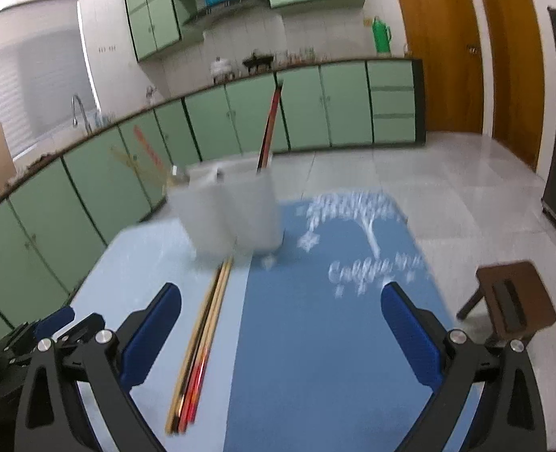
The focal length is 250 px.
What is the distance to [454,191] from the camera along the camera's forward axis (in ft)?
3.94

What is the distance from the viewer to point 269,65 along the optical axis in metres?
1.91

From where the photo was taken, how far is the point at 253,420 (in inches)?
6.54

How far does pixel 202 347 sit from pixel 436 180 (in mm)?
1613

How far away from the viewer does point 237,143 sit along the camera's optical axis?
2192mm

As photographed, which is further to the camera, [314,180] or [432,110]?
[432,110]

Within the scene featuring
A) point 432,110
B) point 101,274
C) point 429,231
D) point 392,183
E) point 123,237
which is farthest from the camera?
point 432,110

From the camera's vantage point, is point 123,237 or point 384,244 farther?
point 123,237

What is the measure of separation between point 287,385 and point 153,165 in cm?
192.2

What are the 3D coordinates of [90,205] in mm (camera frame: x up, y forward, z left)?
(117, 1208, 1169)

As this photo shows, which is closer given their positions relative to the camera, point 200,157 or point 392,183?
point 392,183

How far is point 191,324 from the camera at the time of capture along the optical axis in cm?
26.8

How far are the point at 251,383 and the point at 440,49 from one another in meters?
2.81

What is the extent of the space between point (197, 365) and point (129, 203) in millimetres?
1636

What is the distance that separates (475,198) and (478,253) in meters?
0.50

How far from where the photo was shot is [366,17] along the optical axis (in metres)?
1.58

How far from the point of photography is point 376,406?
154mm

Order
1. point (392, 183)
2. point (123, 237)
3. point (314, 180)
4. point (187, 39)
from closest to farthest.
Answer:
point (123, 237)
point (392, 183)
point (314, 180)
point (187, 39)

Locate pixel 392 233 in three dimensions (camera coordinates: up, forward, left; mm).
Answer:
(-11, 325, -162)

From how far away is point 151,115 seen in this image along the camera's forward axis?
65.02 inches

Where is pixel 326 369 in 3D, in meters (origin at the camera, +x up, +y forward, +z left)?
(-0.133, 0.197, -0.044)

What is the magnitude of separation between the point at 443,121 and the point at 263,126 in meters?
1.88

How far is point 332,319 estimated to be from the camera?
0.24 metres
